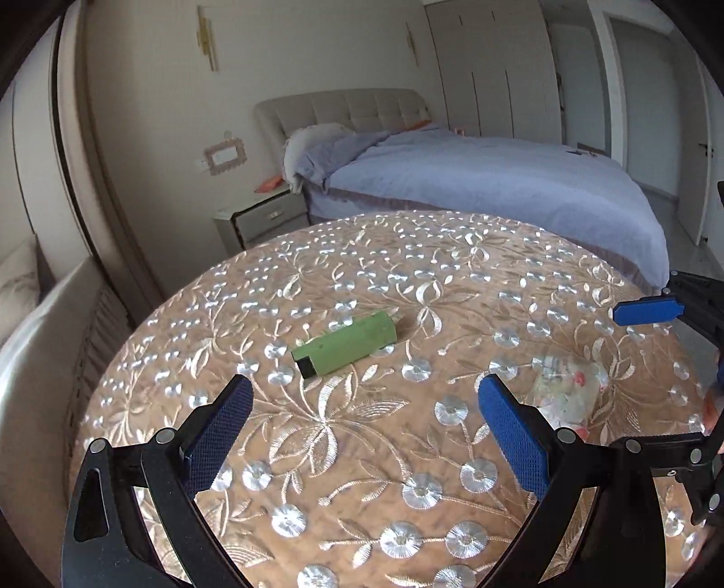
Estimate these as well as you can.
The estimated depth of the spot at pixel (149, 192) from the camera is 115.3 cm.
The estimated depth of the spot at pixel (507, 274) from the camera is 29.4 cm.
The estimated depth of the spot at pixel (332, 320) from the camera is 28.7 cm.
